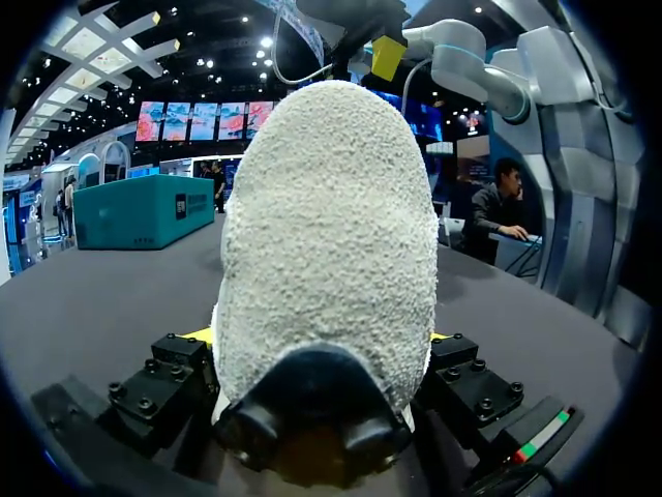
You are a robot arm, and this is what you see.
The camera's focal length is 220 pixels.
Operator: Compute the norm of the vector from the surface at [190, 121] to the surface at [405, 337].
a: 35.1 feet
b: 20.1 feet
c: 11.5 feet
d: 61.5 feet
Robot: b
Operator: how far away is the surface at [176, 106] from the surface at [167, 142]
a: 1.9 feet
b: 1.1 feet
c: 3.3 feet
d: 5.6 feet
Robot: c
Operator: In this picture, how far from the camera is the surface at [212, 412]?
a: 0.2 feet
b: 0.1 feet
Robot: a
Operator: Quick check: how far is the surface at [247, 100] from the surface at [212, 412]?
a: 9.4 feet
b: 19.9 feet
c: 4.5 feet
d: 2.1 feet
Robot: b
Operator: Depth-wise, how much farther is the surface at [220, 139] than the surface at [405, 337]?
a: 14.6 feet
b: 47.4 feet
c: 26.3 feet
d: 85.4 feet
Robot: a
